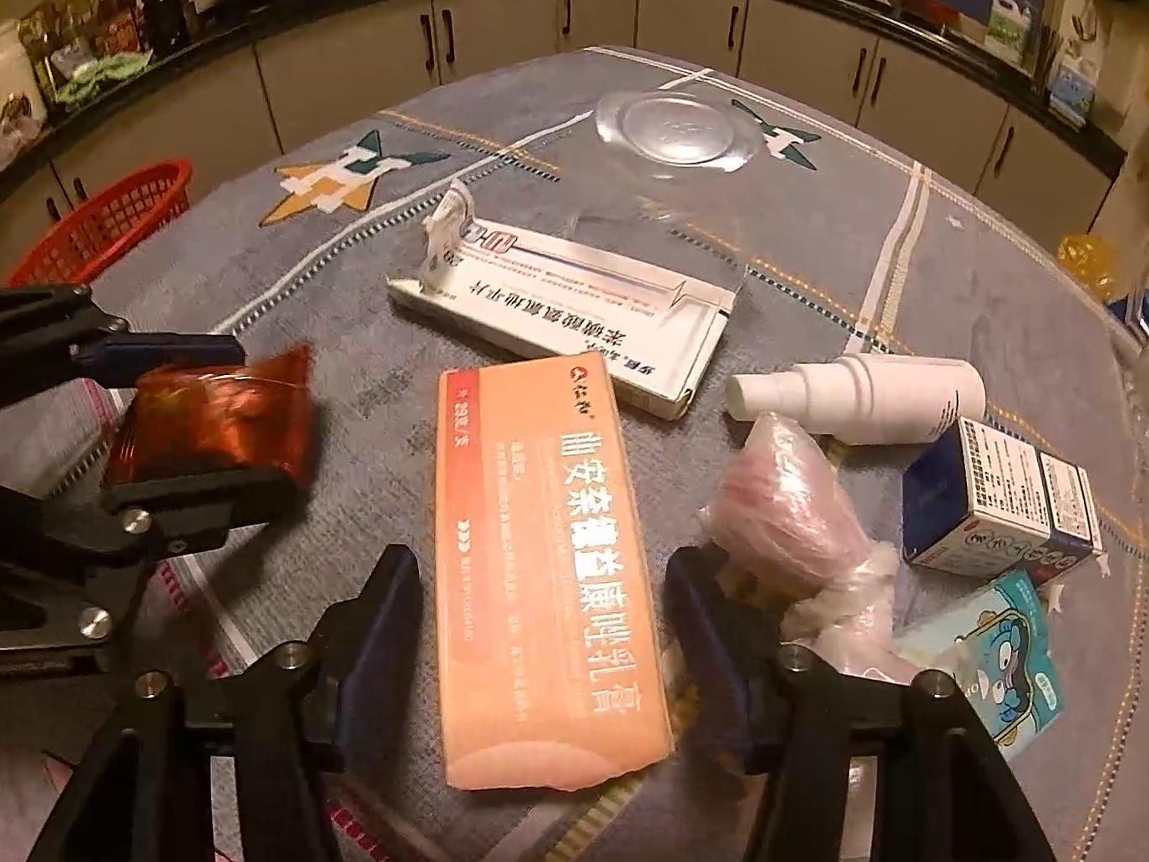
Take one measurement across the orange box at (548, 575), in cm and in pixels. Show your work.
True span ≈ 4.6 cm
Opposite edges: (435, 591), (646, 562)
Apparent span = √((646 - 435)² + (591 - 562)²) = 213 px
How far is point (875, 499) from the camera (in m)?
0.139
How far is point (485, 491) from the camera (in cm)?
11.7
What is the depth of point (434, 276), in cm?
17.1
